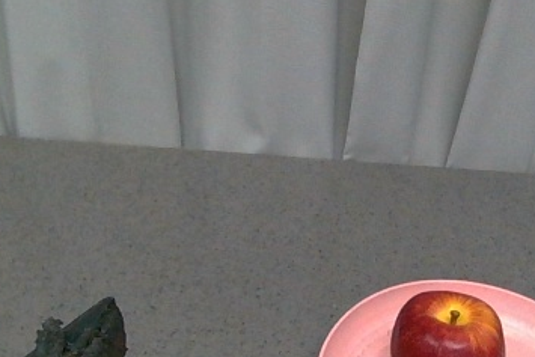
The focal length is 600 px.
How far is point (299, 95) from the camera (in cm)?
70.7
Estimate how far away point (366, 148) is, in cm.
73.5
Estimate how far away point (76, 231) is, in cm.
59.9
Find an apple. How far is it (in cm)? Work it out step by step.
Position in the image: (446, 345)
Edges: (391, 353), (504, 353)
Span in the image = 504 - 391 = 113 px
Physical span ≈ 7.5 cm
Depth = focal length · physical span / span in the image = 600 · 7.5 / 113 = 39.8 cm
